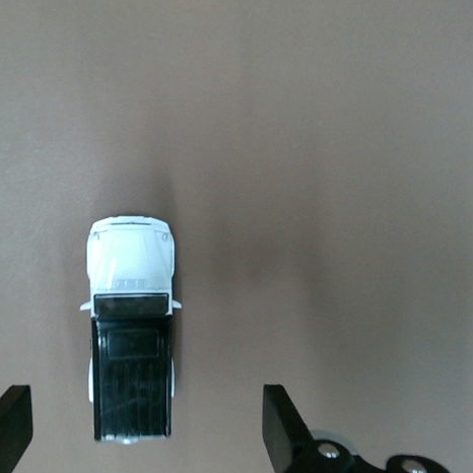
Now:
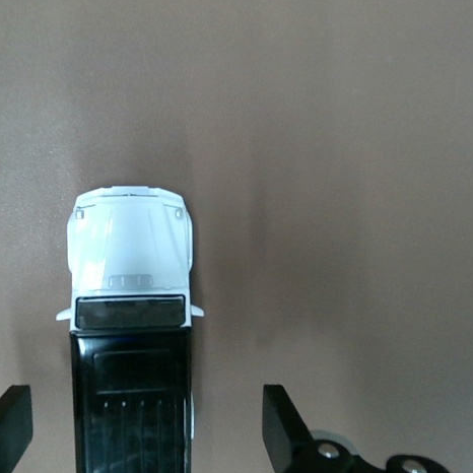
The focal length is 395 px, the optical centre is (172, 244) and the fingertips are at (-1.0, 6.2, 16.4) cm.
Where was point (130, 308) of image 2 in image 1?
[131, 302]
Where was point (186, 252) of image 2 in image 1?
[170, 263]
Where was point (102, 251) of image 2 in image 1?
[111, 262]
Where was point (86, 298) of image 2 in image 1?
[100, 295]
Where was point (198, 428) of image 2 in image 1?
[179, 384]
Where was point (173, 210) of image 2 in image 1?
[161, 234]
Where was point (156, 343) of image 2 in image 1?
[148, 325]
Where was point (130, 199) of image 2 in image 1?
[131, 226]
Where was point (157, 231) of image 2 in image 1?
[150, 249]
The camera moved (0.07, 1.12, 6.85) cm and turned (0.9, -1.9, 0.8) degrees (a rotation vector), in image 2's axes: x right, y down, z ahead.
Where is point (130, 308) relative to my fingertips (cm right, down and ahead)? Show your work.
In image 1: (131, 302)
Lens distortion: small
Without the rotation = (131, 302) rotated by (-0.9, 1.9, -0.8) degrees = (145, 309)
Disparity in x = 145 - 130 = 15 px
Pixels from centre = 145 - 172 = -27 px
Depth = (focal length × move right - pixels from centre × move ahead) / disparity = (395 × 0.07 - (-27) × 6.85) / 15 = (27.65 - (-184.95)) / 15 = 212.6 / 15 = 14.2 cm
Right of the camera = (x - centre x) × depth / focal length = (130 - 172) × 14.2 / 395 = -1.5 cm
Down from the camera = (y - centre y) × depth / focal length = (308 - 244) × 14.2 / 395 = 2.3 cm
From the fingertips = (right, down, depth) - fingertips = (-1.5, 2.3, 14.2) - (-1.0, 6.2, 16.4) = (-0.5, -3.9, -2.2) cm
Between the fingers? no
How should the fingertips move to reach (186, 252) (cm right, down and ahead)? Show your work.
In image 1: (170, 263)
Lens distortion: small
Without the rotation = (170, 263) rotated by (-0.9, 1.9, -0.8) degrees = (183, 269)
Disparity in y = 269 - 252 = 17 px
Pixels from centre = 269 - 244 = 25 px
Depth = (focal length × move down - pixels from centre × move ahead) / disparity = (395 × 1.12 - 25 × 6.85) / 17 = (442.4 - 171.25) / 17 = 271.15 / 17 = 15.9 cm
Right of the camera = (x - centre x) × depth / focal length = (186 - 172) × 15.9 / 395 = 0.6 cm
Down from the camera = (y - centre y) × depth / focal length = (252 - 244) × 15.9 / 395 = 0.3 cm
From the fingertips = (right, down, depth) - fingertips = (0.6, 0.3, 15.9) - (-1.0, 6.2, 16.4) = (1.6, -5.9, -0.5) cm
Between the fingers? no
